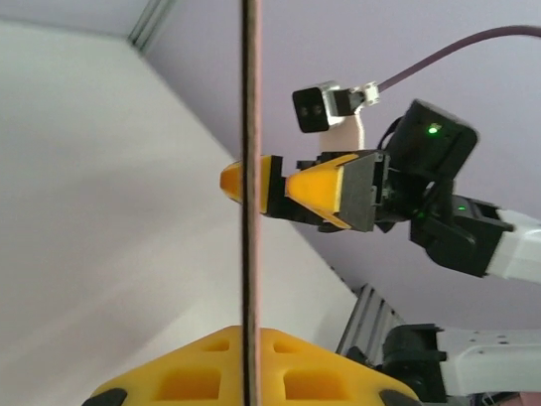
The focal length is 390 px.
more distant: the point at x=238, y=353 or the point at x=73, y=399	The point at x=73, y=399
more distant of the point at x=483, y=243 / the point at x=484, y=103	The point at x=484, y=103
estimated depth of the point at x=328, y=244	82 cm
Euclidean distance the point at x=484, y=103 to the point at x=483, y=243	35 cm
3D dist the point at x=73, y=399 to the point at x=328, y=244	60 cm
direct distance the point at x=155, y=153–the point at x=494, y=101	54 cm
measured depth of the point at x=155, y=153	59 cm
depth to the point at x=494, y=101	63 cm
